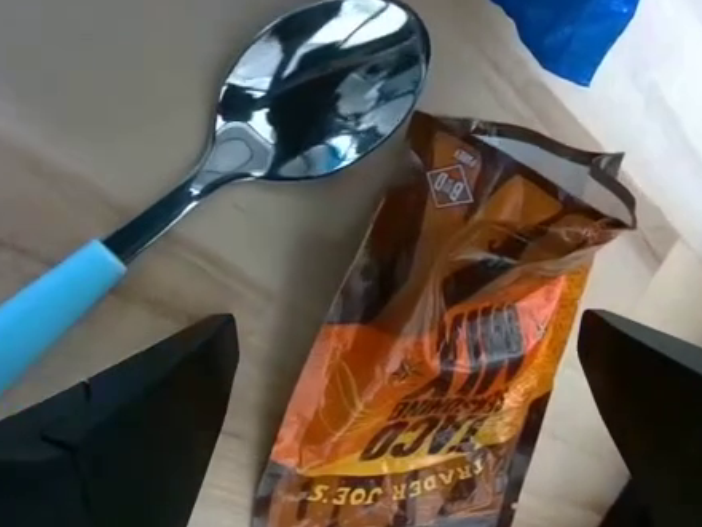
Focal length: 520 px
In camera coordinates, the blue-handled spoon at (294, 87) has a depth of four inches.
In camera coordinates, the spot at (251, 56) has a depth of four inches.
In camera coordinates, the orange-brown taco seasoning packet at (457, 352) has a depth of four inches.
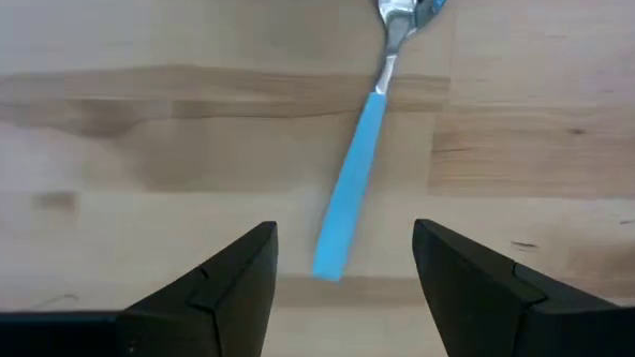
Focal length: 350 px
In camera coordinates, the blue-handled spoon at (353, 182) has a depth of six inches.
In camera coordinates, the spot at (34, 135) has a depth of six inches.
In camera coordinates, the spot at (476, 29) has a depth of six inches.
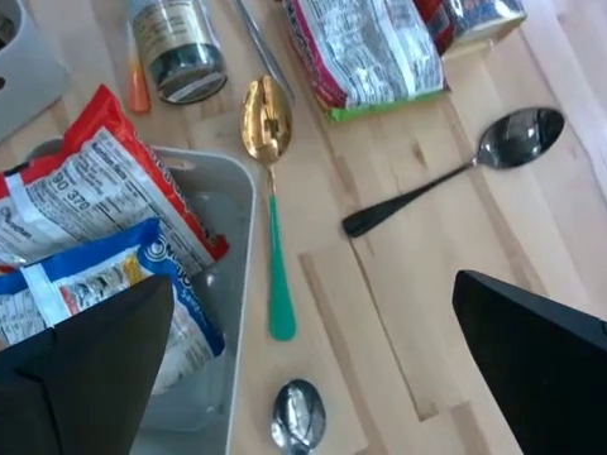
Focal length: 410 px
In camera coordinates, the red ramen packet at (73, 190) has a depth of eight inches.
In camera coordinates, the spot at (533, 400) has a depth of three inches.
In camera coordinates, the spot at (311, 372) has a depth of twelve inches.
